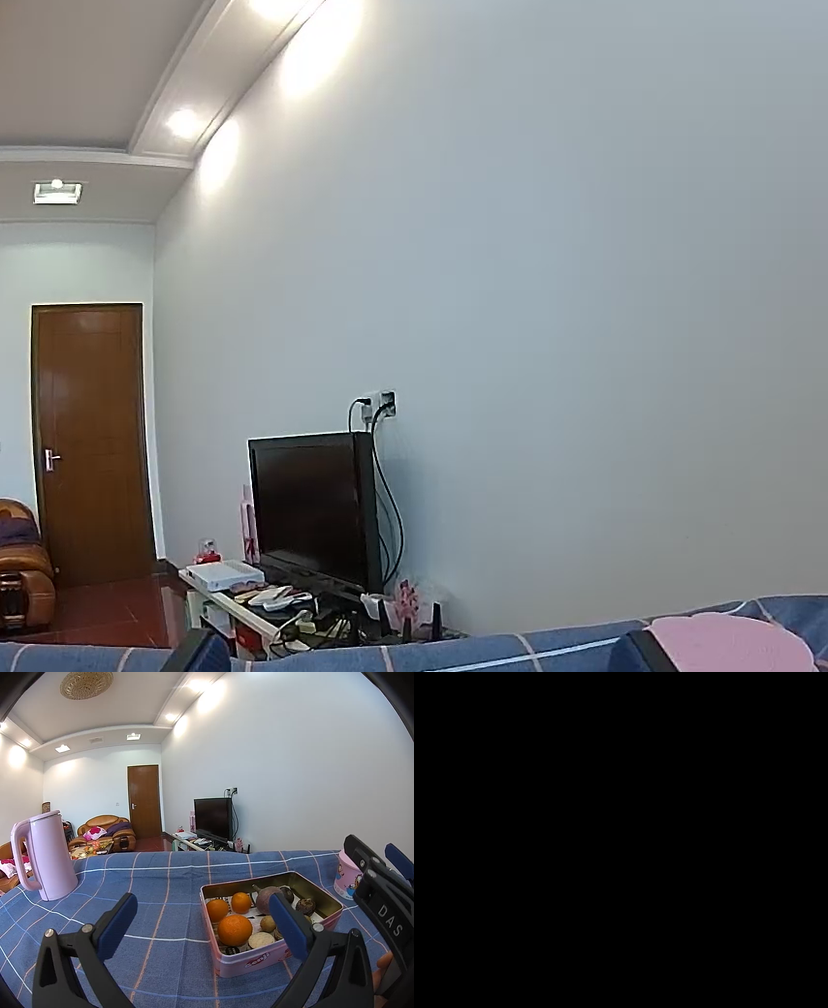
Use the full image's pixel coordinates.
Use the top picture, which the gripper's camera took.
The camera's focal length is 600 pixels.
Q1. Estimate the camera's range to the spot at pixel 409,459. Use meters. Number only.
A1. 1.639

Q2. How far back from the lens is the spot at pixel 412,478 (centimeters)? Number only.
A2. 161.2

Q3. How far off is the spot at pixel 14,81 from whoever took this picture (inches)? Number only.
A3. 99.3

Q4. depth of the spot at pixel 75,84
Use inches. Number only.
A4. 107.9

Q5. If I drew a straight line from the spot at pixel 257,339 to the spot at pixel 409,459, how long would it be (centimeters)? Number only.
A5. 119.9

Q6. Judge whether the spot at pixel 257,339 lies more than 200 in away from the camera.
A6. no

